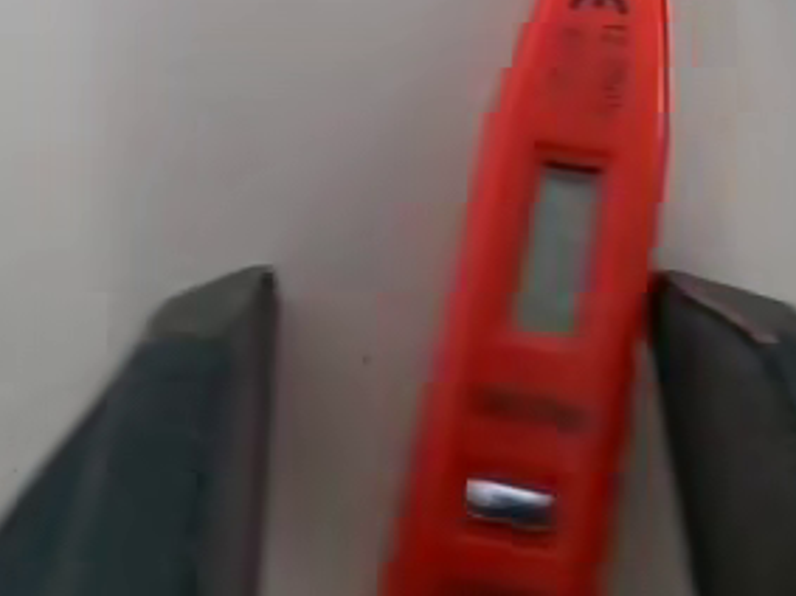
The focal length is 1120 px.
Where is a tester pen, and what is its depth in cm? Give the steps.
Position in the image: (555, 265)
Opposite edges: (466, 227), (649, 262)
Apparent size = √((649 - 466)² + (262 - 227)²) = 186 px
Physical size ≈ 1.6 cm
Distance = focal length × physical size / apparent size = 1120 × 1.6 / 186 = 9.6 cm
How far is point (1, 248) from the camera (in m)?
0.102
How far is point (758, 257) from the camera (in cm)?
10.6
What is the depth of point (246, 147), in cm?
10.7
